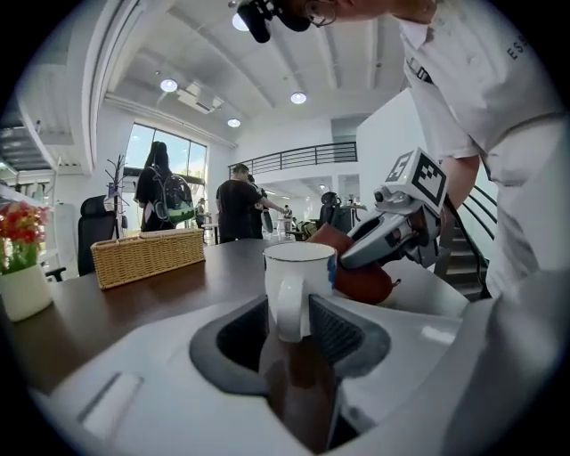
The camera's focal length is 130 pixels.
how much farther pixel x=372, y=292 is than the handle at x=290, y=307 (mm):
57
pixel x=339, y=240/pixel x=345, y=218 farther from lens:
pixel x=345, y=218
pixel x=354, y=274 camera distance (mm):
161
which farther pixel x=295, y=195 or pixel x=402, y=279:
pixel x=295, y=195
